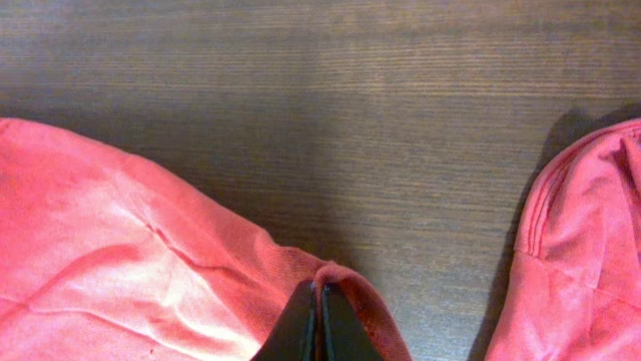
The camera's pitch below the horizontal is 79°.
